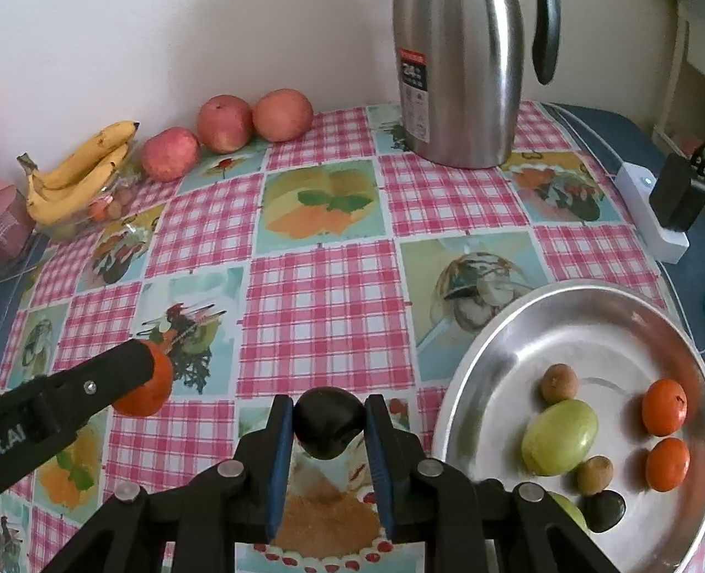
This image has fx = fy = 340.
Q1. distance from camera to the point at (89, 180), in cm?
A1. Estimated at 33 cm.

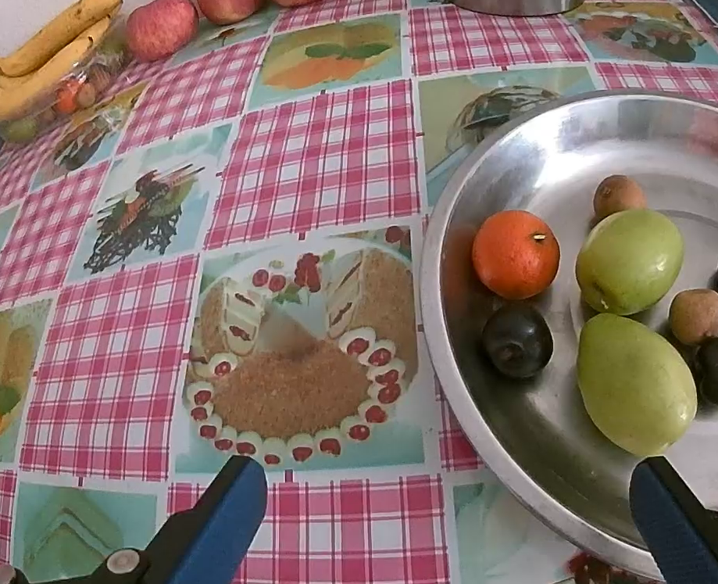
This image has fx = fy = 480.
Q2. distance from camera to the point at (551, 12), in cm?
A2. Estimated at 32 cm.

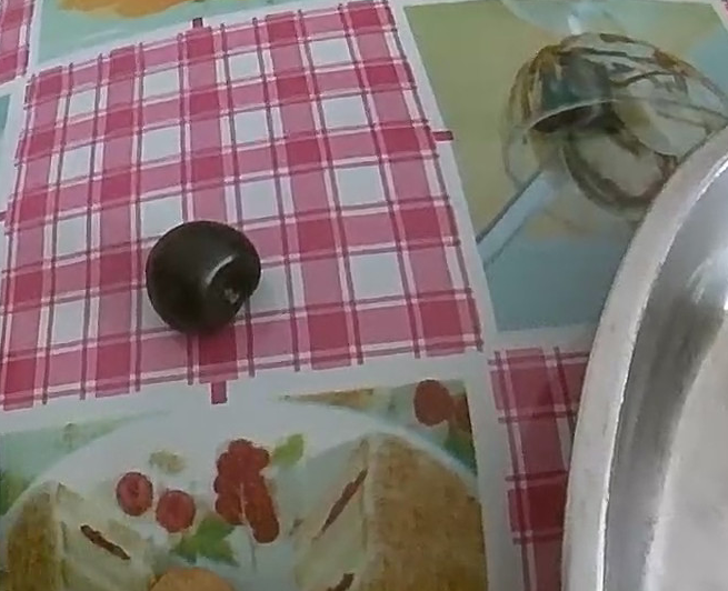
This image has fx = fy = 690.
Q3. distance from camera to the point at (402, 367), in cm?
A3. Estimated at 15 cm.

